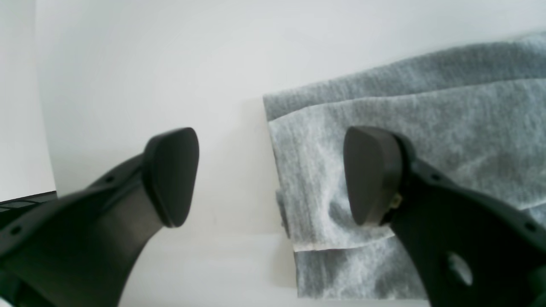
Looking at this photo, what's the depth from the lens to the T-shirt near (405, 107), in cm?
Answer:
15.2
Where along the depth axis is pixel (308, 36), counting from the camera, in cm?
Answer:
17.3
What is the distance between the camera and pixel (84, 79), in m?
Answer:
0.243
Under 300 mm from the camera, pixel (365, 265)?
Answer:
Yes
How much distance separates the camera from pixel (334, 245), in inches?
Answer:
6.5
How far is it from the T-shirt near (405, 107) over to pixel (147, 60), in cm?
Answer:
22.6
